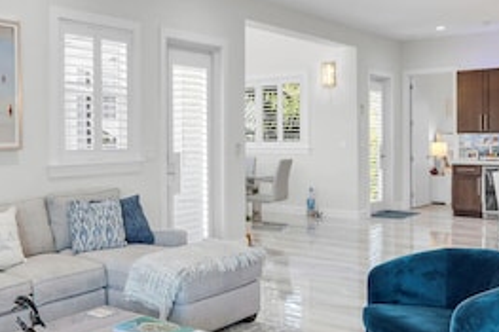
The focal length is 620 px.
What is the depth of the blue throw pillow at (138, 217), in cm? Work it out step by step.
Opposite edges: (126, 196), (142, 244)
True size ≈ 40.4 cm
Apparent size = sqrt((142 - 126)^2 + (244 - 196)^2) = 51 px
Depth = focal length * true size / apparent size = 620 * 40.4 / 51 = 491.1 cm
